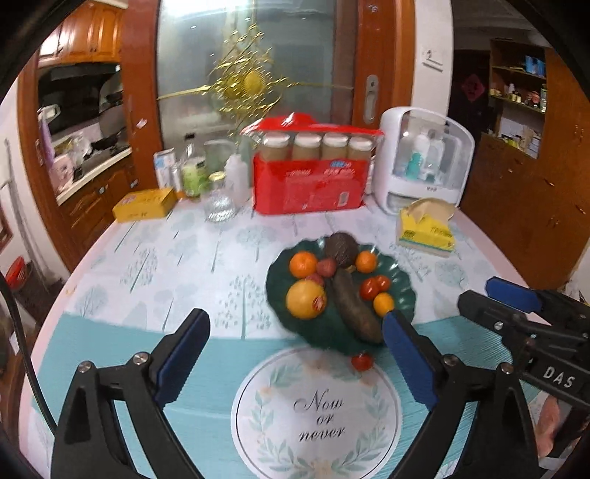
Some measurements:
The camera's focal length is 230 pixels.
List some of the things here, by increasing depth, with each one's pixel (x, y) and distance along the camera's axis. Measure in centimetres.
1. red cherry tomato: [364, 362]; 24.7 cm
2. dark avocado: [354, 314]; 28.8 cm
3. dark green plate: [328, 330]; 30.0 cm
4. red cherry tomato: [369, 289]; 33.1 cm
5. red cherry tomato: [384, 282]; 34.7 cm
6. dark avocado: [341, 246]; 37.7 cm
7. yellow tissue pack: [423, 225]; 43.6 cm
8. red plastic package: [318, 167]; 47.3 cm
9. clear glass jar: [218, 206]; 51.0 cm
10. yellow box: [153, 203]; 51.2 cm

